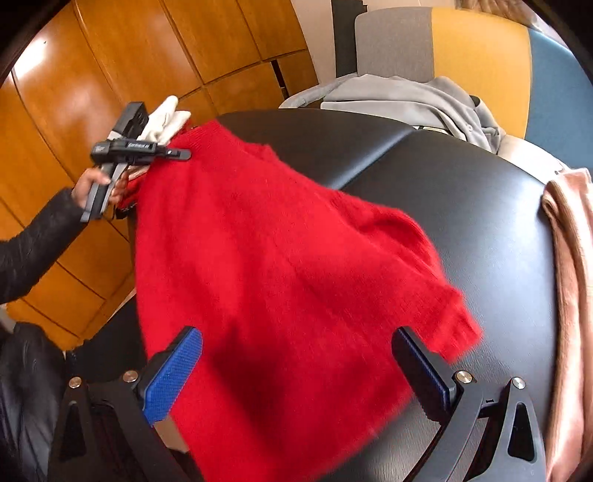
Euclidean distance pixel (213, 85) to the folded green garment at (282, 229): not in frame
range to the red sweater at (282, 260): 8.0 in
